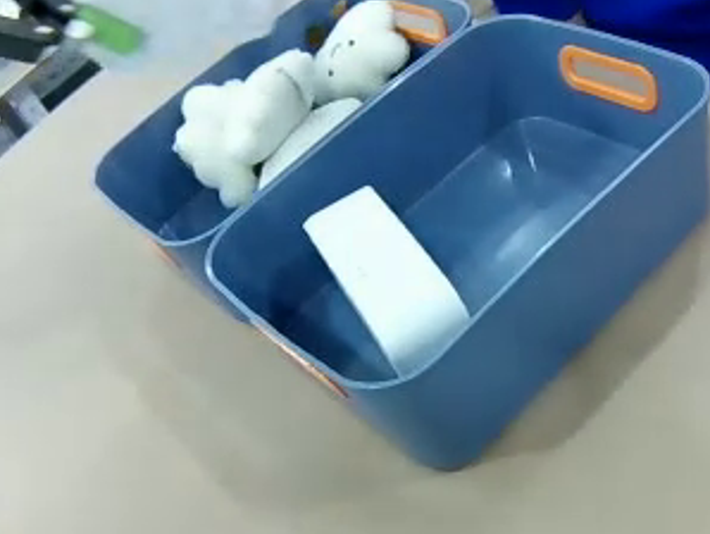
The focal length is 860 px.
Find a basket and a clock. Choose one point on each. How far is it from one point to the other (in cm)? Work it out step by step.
Basket: at (539, 299), depth: about 43.7 cm
Clock: at (389, 280), depth: about 45.8 cm
Gap across the image: about 8.0 cm
Depth gap = 45.8 - 43.7 = 2.1 cm
Total distance = sqrt(gap across the image^2 + depth gap^2) = sqrt(8.0^2 + 2.1^2) = 8.3 cm
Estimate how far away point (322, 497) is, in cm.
49.7
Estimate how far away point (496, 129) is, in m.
0.622
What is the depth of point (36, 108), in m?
1.781
